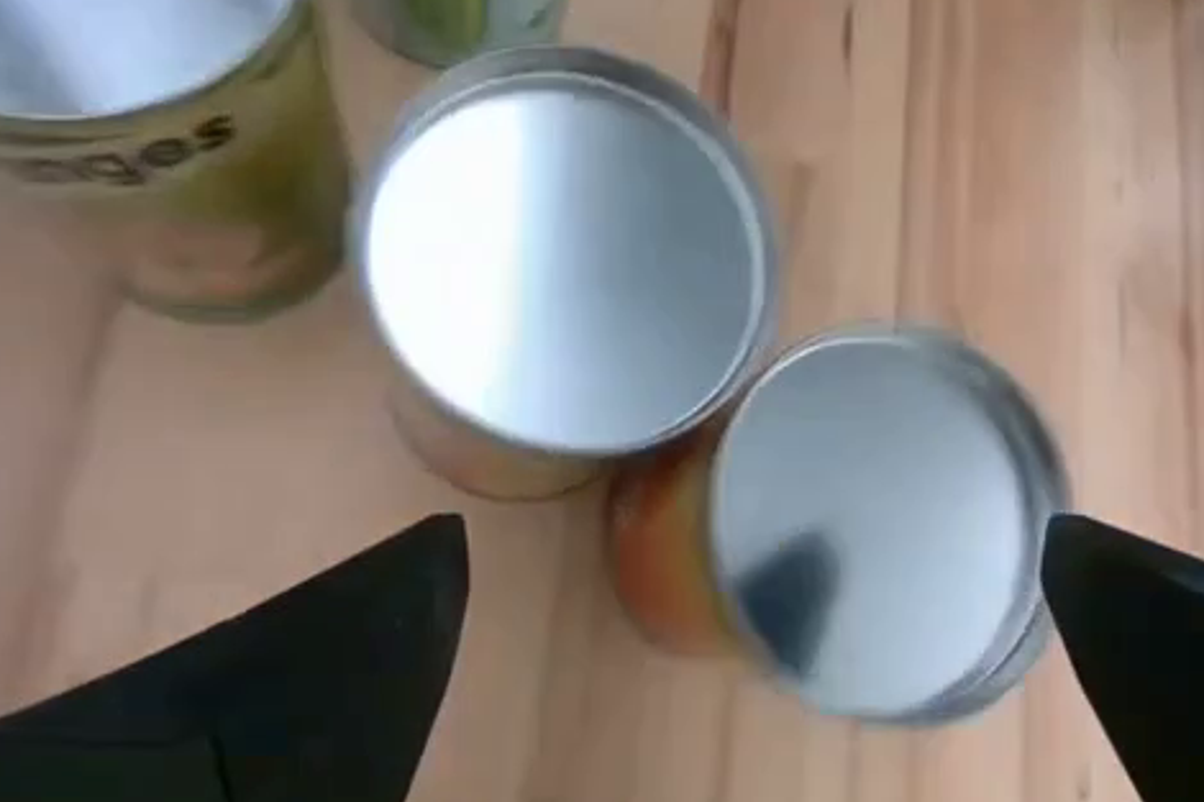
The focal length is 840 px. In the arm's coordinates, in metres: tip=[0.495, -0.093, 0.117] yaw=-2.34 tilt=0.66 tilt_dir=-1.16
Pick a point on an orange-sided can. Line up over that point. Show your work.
Orange-sided can: pixel (867, 549)
Going straight down, the gripper lands at: (711, 557)
Offset right in the image ≈ 0.028 m
Offset up in the image ≈ 0.002 m
Image right, in the arm's axes = (cos(yaw), sin(yaw)) = (cos(-2.34), sin(-2.34)) = (-0.696, -0.718)
Image up, in the arm's axes = (-sin(yaw), cos(yaw)) = (0.718, -0.696)
Move = offset right × image right + offset up × image up = 0.028 × (-0.696, -0.718) + 0.002 × (0.718, -0.696) = (-0.018, -0.021) m
Goal = tip + move = (0.495, -0.093) + (-0.018, -0.021) = (0.477, -0.114) m
Distance to move = √((-0.018)² + (-0.021)²) = 0.028 m
Lined up already (within 0.02 m)? 0.028 ≥ 0.02, so no
